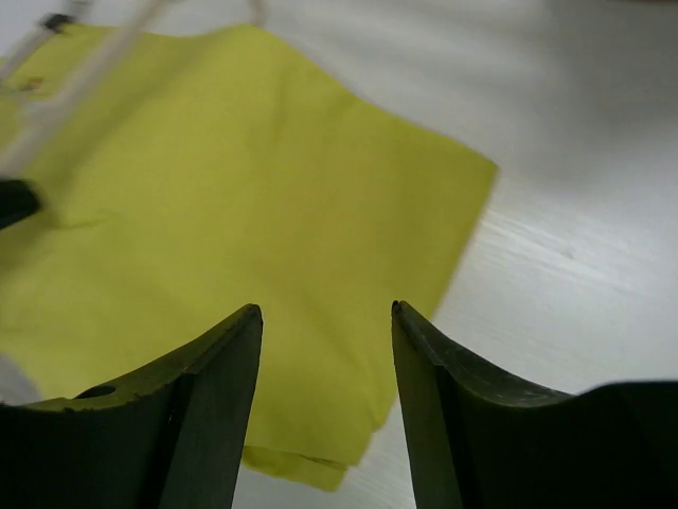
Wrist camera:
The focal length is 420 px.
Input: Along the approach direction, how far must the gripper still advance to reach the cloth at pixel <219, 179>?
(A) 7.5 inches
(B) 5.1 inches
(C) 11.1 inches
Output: (A) 7.5 inches
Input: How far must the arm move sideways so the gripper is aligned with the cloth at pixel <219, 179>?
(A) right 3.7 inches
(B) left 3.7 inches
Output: (B) left 3.7 inches
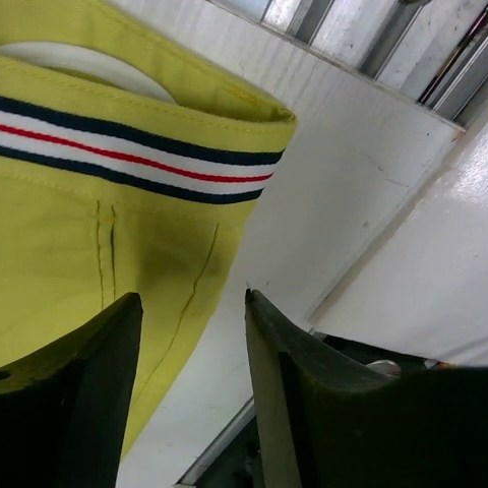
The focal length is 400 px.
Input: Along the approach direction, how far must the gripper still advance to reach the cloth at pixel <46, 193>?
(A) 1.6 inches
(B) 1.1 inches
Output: (B) 1.1 inches
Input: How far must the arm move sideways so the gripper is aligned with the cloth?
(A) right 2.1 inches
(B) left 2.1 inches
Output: (B) left 2.1 inches
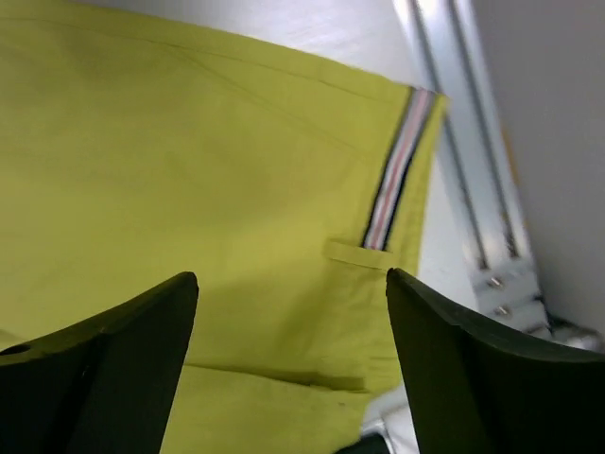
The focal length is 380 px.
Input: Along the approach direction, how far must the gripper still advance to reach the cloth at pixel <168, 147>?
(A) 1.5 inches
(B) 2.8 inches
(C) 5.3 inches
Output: (C) 5.3 inches
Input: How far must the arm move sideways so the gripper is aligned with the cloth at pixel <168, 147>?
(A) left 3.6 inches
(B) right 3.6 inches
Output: (A) left 3.6 inches
